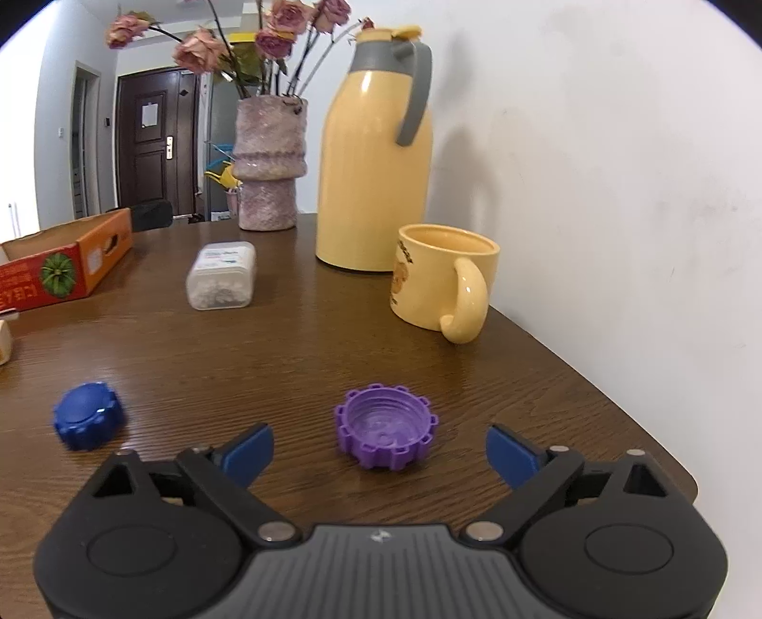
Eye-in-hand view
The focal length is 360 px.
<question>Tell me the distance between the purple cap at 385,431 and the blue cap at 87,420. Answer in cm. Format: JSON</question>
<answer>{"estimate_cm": 18.3}</answer>
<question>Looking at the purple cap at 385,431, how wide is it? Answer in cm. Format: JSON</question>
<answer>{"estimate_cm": 5.3}</answer>
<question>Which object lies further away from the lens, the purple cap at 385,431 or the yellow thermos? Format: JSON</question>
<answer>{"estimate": "yellow thermos"}</answer>
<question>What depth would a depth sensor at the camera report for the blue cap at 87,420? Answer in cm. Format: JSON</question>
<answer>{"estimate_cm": 15.5}</answer>
